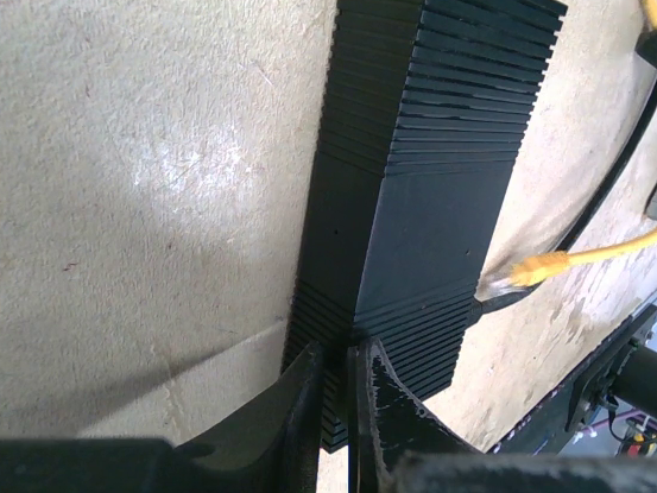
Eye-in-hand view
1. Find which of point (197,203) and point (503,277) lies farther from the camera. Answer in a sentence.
Out of point (197,203) and point (503,277), the one further from the camera is point (503,277).
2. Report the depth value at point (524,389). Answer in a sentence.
Point (524,389) appears at a camera distance of 366 millimeters.
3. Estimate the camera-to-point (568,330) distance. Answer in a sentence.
The depth of point (568,330) is 386 millimeters.
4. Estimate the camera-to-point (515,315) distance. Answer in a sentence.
The distance from the camera to point (515,315) is 292 millimeters.
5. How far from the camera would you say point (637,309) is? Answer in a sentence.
Looking through the camera, point (637,309) is about 541 millimeters away.
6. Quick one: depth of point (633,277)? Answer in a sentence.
Point (633,277) appears at a camera distance of 470 millimeters.
